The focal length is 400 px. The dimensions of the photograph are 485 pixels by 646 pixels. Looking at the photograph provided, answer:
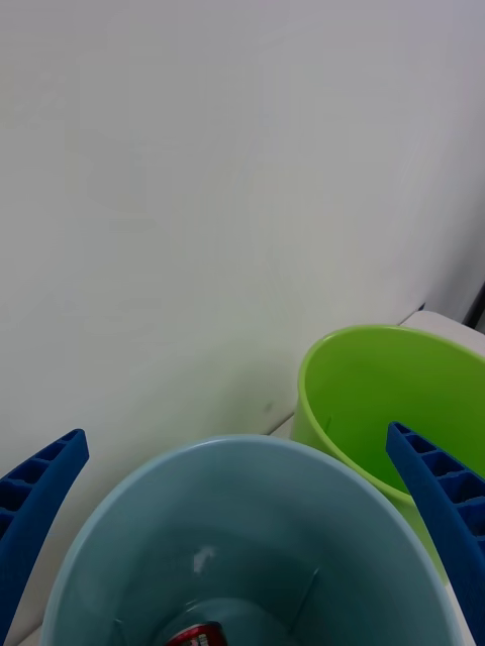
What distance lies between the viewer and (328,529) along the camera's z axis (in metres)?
0.236

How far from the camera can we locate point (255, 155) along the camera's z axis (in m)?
0.260

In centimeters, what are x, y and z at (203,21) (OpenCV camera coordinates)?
(-1.8, -14.9, 19.3)

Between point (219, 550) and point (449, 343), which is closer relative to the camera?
point (219, 550)

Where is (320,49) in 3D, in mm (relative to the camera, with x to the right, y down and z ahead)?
(52, -179, 256)

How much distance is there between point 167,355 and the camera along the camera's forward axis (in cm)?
29.5

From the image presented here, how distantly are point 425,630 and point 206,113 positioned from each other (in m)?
0.272

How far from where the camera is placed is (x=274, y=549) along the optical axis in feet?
0.890

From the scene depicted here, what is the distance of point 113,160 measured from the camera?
0.195 meters

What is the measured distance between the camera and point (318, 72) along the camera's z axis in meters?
0.265

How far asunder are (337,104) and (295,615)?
376mm

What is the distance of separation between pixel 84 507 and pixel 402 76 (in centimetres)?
44.4

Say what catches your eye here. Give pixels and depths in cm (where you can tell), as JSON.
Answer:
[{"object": "red can", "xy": [195, 636]}, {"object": "green bin", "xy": [395, 404], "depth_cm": 36.1}, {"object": "white wall", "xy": [202, 183], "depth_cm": 24.1}, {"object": "blue bin", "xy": [254, 535], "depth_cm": 26.9}]

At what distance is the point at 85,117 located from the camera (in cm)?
17.6

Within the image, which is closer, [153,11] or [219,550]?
[153,11]

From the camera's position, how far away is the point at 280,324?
39.6 centimetres

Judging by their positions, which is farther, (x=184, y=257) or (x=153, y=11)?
(x=184, y=257)

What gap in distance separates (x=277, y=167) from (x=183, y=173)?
8.3 centimetres
